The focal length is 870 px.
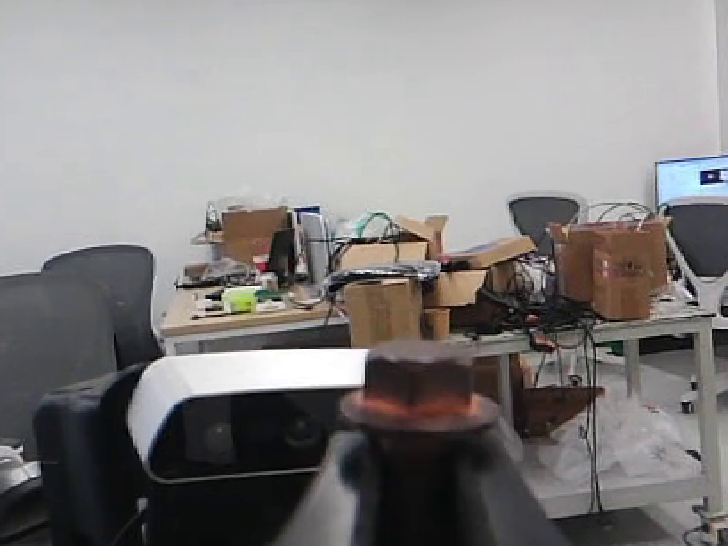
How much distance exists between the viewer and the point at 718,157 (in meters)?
3.945

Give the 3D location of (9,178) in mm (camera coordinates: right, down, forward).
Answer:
(-1359, -364, 3446)

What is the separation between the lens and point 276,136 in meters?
3.618

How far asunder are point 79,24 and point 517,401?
7.262 feet

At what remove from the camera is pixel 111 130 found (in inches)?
137.77

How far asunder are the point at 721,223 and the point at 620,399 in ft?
2.976

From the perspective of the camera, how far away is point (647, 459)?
233.7 cm

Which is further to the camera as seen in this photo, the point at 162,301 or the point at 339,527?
the point at 162,301

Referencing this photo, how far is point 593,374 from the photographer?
2583 millimetres

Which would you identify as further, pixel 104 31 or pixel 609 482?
pixel 104 31

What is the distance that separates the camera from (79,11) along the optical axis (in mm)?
3429

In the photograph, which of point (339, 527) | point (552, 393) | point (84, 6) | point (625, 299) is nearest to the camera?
point (339, 527)

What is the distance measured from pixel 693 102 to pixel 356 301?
2.558 m

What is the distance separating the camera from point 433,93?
3.726 meters

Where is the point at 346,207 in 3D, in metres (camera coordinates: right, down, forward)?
(-0.075, -0.281, 3.704)

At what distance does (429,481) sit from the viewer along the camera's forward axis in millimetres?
104

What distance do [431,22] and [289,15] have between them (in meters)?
0.607

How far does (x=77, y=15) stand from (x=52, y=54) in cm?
17.9

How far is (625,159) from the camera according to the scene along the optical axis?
394.3 cm

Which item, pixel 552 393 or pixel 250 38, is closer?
pixel 552 393

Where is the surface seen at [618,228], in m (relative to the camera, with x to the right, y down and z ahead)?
(0.686, -0.120, 2.309)

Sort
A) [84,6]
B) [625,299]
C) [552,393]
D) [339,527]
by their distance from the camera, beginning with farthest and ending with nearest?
[84,6] → [552,393] → [625,299] → [339,527]

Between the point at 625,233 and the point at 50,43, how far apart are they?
2.347m
